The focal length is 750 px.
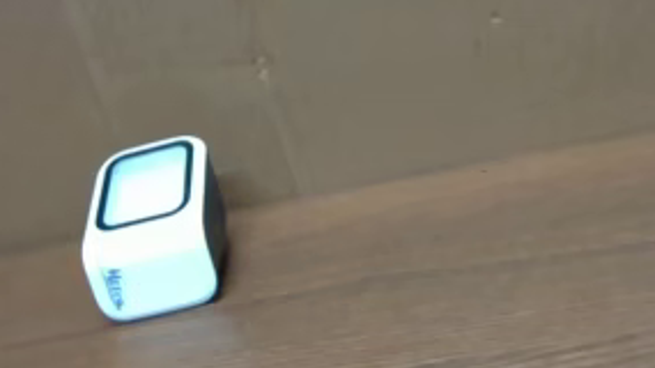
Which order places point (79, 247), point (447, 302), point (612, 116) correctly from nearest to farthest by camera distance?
point (447, 302), point (612, 116), point (79, 247)

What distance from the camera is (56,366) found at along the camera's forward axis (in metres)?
0.508

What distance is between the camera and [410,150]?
63.5 cm

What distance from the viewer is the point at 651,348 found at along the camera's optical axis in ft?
1.205

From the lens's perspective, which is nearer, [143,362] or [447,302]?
[447,302]

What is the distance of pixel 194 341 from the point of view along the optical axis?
0.491m

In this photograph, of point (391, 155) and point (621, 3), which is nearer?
point (621, 3)

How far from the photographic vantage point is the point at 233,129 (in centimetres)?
65.2

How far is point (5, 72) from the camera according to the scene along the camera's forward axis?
2.167ft

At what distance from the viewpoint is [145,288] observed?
524 mm

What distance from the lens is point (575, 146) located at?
0.607m

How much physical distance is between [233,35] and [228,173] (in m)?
0.125

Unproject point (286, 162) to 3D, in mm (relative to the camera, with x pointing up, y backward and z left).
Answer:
(19, -657, 35)

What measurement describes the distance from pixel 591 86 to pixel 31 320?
47.9 centimetres

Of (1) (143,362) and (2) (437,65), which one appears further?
(2) (437,65)

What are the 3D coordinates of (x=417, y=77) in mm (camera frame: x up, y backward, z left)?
(87, -608, -74)

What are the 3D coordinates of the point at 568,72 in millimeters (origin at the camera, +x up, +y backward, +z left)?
(89, -588, -193)

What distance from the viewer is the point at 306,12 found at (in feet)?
1.966

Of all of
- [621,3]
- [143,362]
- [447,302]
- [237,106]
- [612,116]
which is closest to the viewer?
[447,302]

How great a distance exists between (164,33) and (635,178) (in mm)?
388

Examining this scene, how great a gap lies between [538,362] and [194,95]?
15.08 inches

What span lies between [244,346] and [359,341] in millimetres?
77
